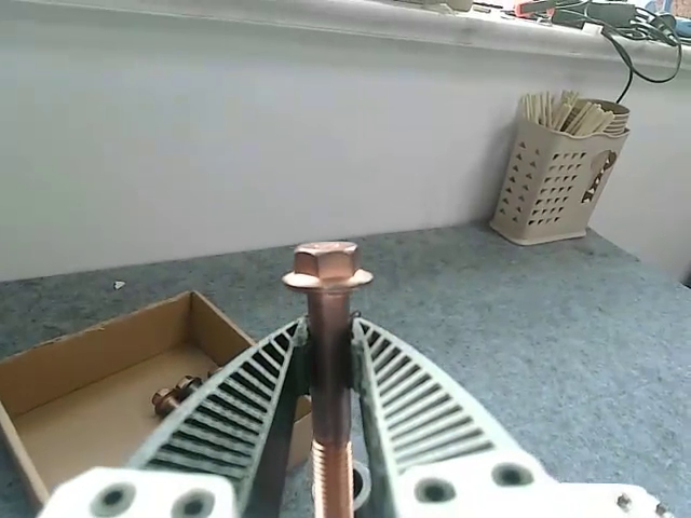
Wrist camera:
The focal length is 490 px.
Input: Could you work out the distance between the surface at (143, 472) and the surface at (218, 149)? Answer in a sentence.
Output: The surface at (143, 472) and the surface at (218, 149) sit about 43.2 centimeters from each other.
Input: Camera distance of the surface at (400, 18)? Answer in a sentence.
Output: The surface at (400, 18) sits 46.9 centimeters from the camera.
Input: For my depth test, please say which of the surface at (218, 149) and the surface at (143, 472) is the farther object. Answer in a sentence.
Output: Ranking the surface at (218, 149) and the surface at (143, 472) by depth, the farther comes out as the surface at (218, 149).
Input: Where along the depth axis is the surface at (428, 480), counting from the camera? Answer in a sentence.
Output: The depth of the surface at (428, 480) is 7.8 centimeters.
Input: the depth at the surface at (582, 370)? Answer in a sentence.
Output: In camera coordinates, the surface at (582, 370) has a depth of 46.2 centimeters.
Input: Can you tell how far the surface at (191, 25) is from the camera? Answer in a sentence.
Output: The surface at (191, 25) has a depth from the camera of 40.9 centimeters.
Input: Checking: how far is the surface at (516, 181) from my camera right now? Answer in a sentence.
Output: The camera is separated from the surface at (516, 181) by 69.3 centimeters.
